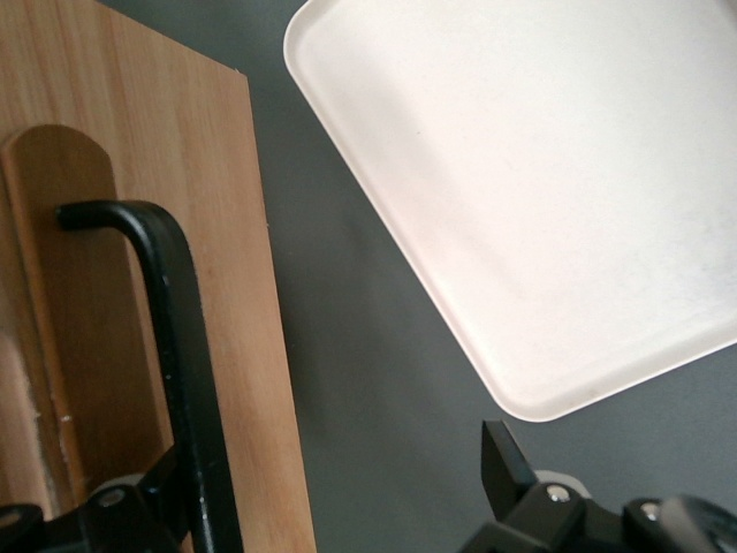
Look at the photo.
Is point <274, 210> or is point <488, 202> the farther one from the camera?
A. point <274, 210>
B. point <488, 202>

A

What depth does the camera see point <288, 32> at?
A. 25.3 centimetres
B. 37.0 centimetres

B

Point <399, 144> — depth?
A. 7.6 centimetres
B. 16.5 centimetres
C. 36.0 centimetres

C

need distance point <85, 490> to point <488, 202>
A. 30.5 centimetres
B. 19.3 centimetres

A

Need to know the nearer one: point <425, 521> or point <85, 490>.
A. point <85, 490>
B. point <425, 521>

A

